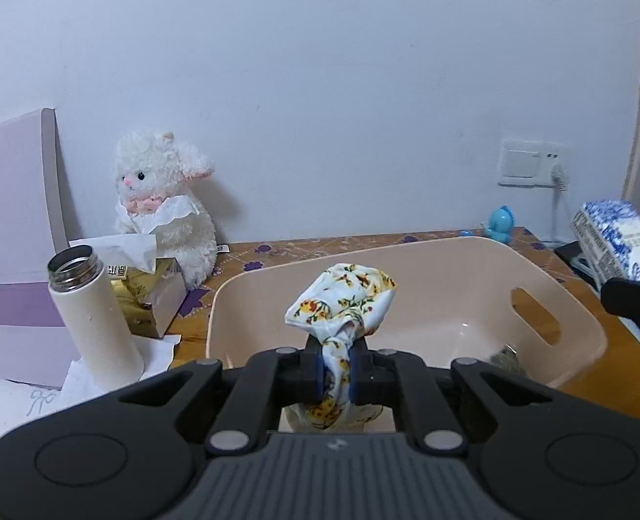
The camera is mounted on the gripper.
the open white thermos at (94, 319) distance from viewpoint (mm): 300
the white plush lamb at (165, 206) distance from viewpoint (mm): 464
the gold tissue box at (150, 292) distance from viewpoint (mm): 412
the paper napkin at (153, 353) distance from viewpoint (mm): 393
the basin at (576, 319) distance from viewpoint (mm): 262
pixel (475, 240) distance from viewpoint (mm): 371
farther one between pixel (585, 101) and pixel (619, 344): pixel (585, 101)
